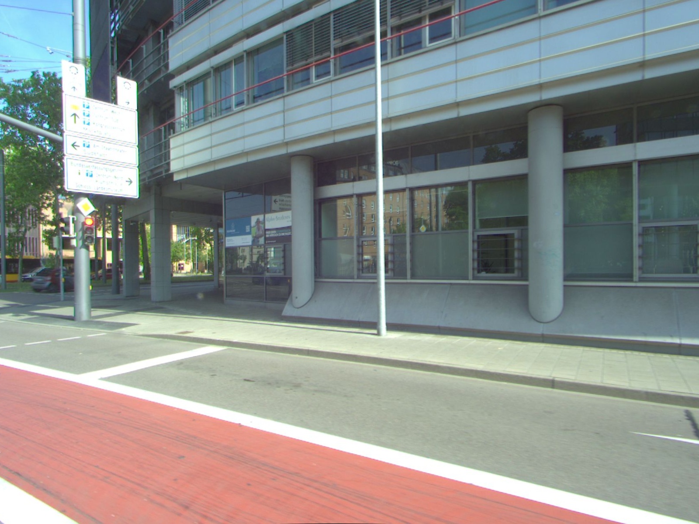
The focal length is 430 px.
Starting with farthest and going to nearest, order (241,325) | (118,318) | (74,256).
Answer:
(74,256)
(118,318)
(241,325)

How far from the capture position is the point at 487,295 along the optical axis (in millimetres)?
9225

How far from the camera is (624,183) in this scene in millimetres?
8526

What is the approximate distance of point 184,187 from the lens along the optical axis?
16.8 m

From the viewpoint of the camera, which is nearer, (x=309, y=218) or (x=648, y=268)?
(x=648, y=268)

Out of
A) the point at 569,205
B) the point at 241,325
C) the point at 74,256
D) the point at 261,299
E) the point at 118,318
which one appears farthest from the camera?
the point at 74,256

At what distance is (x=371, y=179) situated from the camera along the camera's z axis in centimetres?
1115

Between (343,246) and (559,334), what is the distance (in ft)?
18.8

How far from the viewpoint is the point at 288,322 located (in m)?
11.3

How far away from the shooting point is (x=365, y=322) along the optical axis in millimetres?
10171

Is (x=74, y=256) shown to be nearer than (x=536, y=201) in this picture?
No

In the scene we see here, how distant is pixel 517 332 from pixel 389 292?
312 centimetres

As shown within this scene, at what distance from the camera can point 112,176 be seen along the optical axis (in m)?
13.9

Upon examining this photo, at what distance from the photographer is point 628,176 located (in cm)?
847

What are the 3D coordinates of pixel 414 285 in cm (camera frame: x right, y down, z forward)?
(153, 55, 1030)

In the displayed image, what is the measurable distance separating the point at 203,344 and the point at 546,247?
716 cm

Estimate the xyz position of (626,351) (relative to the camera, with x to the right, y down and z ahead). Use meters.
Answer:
(4.69, 1.46, 7.46)

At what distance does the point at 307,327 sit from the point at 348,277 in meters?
1.95

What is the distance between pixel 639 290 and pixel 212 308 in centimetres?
1249

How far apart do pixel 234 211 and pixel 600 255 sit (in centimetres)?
1191

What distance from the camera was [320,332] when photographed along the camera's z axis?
9.64 metres

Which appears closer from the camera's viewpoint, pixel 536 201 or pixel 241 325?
pixel 536 201

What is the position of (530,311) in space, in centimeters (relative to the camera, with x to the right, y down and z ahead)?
(352, 94, 850)
